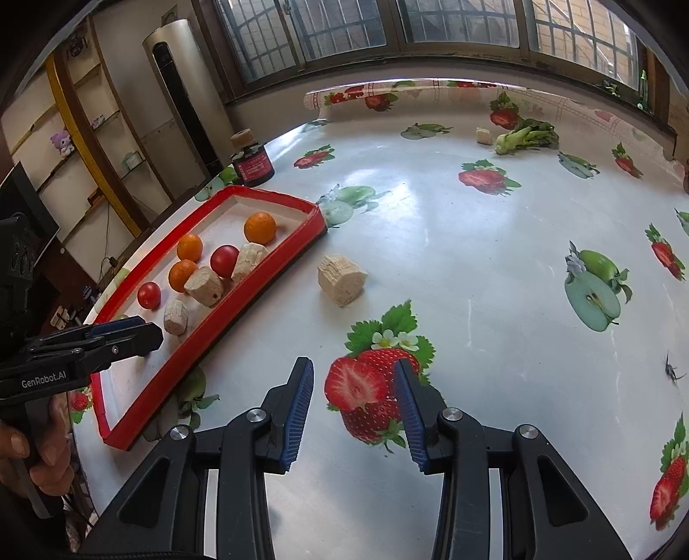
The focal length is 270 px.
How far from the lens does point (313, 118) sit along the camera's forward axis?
137.0 cm

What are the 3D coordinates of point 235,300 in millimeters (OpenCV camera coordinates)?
(-90, 3, 194)

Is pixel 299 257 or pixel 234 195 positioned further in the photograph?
pixel 234 195

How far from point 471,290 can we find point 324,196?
204 mm

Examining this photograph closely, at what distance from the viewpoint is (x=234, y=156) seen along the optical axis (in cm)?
36.1

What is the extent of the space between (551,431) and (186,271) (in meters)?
0.326

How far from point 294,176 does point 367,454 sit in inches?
14.41

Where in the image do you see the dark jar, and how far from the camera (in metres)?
[253, 166], 0.352 metres

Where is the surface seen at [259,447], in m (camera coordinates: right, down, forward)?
(-0.027, 0.044, 0.066)

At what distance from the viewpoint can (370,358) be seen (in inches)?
6.51

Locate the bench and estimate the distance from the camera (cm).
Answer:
(473, 241), 20.5 cm

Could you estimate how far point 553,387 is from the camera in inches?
4.76

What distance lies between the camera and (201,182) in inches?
70.61

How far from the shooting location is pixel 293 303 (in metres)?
0.207

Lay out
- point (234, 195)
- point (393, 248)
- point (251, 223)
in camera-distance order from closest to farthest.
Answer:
point (393, 248) → point (251, 223) → point (234, 195)

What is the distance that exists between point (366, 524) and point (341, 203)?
28.8 centimetres

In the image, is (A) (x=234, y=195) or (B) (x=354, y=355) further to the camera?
(A) (x=234, y=195)

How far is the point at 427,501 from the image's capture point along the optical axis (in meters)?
0.104

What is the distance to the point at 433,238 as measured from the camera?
21.6 centimetres
